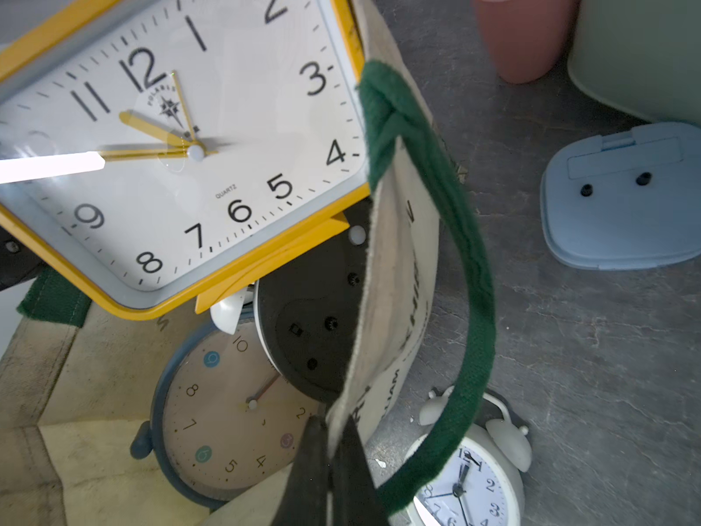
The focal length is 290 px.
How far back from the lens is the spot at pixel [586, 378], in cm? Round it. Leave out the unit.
24
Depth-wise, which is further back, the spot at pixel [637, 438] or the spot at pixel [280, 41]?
spot at pixel [637, 438]
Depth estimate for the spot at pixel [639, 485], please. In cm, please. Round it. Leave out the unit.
22
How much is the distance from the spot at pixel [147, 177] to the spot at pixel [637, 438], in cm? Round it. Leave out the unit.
34
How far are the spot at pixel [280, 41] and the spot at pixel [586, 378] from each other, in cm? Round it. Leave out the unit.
29
